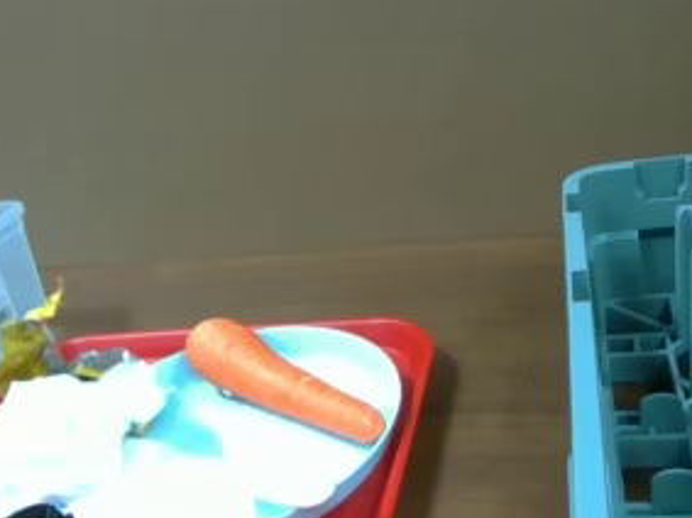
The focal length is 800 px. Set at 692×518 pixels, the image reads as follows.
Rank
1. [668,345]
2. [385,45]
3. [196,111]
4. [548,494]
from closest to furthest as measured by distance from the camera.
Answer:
[548,494]
[668,345]
[385,45]
[196,111]

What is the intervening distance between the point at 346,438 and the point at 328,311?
16.5cm

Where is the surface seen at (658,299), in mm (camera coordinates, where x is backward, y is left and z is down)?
(-455, -188, 24)

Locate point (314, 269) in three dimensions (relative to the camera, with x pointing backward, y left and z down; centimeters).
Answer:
(-64.3, 2.3, 0.9)

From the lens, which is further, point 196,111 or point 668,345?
point 196,111

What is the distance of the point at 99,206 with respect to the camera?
2.371 feet

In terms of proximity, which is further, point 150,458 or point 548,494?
point 150,458

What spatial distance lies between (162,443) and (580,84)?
0.37 metres

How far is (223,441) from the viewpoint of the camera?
448 mm

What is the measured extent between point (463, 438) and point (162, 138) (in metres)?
0.39

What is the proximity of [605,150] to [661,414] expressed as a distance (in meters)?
0.28

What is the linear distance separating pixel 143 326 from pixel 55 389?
18.4 centimetres

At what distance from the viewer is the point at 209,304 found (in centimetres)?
62.7

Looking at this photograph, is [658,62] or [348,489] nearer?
[348,489]

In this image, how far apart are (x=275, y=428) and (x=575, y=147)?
1.010 feet

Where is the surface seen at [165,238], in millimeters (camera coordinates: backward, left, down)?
(-720, 155, -18)

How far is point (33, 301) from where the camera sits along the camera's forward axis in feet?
2.05

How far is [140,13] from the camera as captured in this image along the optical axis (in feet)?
2.07

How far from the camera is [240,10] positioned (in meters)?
0.61

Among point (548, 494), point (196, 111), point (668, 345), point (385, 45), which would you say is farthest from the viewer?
point (196, 111)

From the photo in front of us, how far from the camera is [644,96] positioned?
55.2 cm

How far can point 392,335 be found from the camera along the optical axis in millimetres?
500

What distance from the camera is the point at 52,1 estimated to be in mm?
647
